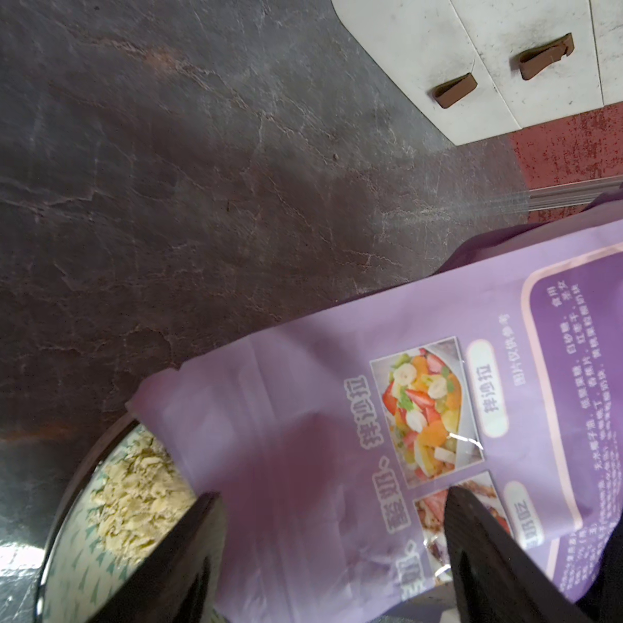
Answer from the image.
Aligning the TCP with the soft lilac foil pouch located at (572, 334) requires a shift to the right.
The approach depth from the fingertips to the soft lilac foil pouch is about 4.8 cm.
For the fingers to point right at the soft lilac foil pouch, the wrist-cam view says move up.
